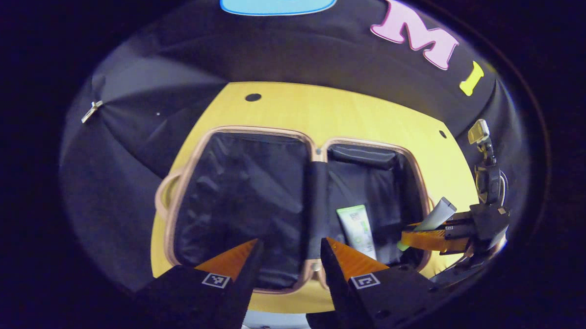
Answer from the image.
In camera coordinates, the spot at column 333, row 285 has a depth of 71 millimetres.
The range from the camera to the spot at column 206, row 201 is 258 millimetres.
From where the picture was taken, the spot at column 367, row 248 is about 228 millimetres away.
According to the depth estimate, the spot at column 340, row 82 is 461 millimetres from the camera.
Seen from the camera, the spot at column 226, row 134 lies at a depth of 320 millimetres.
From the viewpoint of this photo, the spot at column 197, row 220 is 233 millimetres away.
